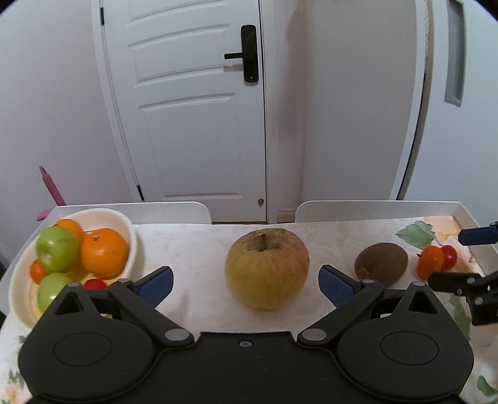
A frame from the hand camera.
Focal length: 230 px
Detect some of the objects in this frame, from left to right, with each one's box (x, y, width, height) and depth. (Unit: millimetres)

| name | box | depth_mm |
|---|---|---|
| green apple | [36, 226, 43, 47] | 176 |
| orange fruit | [54, 218, 31, 25] | 237 |
| orange fruit | [81, 228, 48, 50] | 209 |
| red cherry tomato | [84, 279, 23, 11] | 188 |
| white door | [103, 0, 163, 222] | 1081 |
| yellow apple | [225, 228, 84, 81] | 171 |
| brown kiwi | [354, 242, 54, 45] | 192 |
| orange cherry tomato | [416, 245, 28, 35] | 189 |

